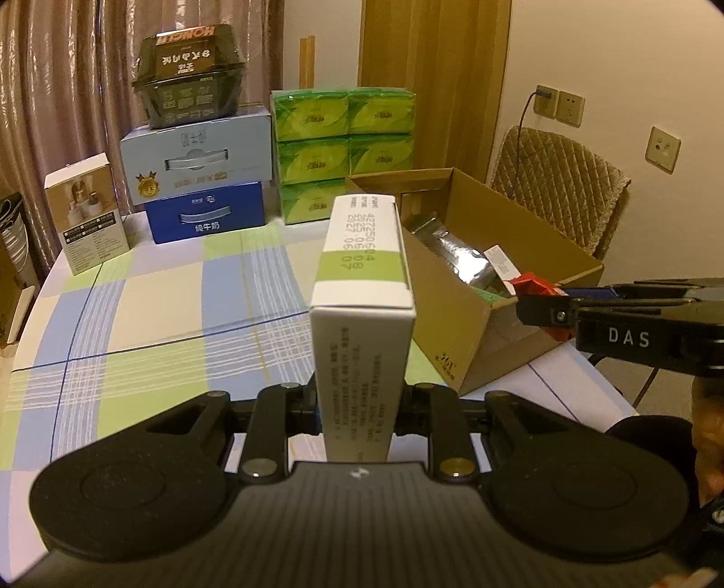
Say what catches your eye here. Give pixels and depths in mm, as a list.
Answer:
- cardboard box (457,344): 331 mm
- checked cloth (150,312): 431 mm
- small white box (86,217): 450 mm
- packet (534,287): 194 mm

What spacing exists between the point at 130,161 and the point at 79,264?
22.0 centimetres

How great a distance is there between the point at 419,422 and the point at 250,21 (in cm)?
163.5

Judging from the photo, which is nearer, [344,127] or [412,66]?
[344,127]

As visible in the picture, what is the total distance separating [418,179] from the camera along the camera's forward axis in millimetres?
562

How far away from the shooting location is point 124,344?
0.377 metres

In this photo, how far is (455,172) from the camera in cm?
57.8

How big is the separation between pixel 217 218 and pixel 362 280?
594mm

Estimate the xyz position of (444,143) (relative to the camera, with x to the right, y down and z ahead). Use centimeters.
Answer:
(25.9, -44.1, 94.1)

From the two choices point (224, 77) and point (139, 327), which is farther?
point (224, 77)

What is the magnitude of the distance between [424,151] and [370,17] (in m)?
0.427

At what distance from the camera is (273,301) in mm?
471

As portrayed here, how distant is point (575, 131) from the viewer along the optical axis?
28.47 inches

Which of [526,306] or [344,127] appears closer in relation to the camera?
[526,306]

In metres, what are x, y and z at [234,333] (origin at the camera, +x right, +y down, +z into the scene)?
(-0.163, 0.059, 0.417)

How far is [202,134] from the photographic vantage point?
491 millimetres

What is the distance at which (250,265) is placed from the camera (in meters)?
0.536

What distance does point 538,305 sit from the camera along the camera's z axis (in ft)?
0.592
